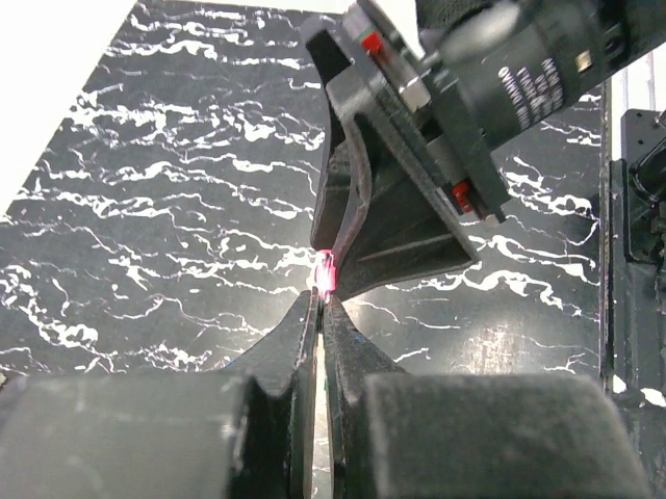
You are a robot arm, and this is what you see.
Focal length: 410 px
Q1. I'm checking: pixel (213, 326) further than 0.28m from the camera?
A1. Yep

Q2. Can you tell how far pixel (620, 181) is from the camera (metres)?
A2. 0.452m

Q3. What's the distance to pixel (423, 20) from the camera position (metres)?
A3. 0.154m

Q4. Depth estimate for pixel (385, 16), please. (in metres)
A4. 0.134m

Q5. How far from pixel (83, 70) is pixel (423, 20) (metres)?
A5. 0.636m

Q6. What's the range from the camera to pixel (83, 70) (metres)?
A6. 0.610m

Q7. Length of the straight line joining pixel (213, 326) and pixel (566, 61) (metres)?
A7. 0.381m

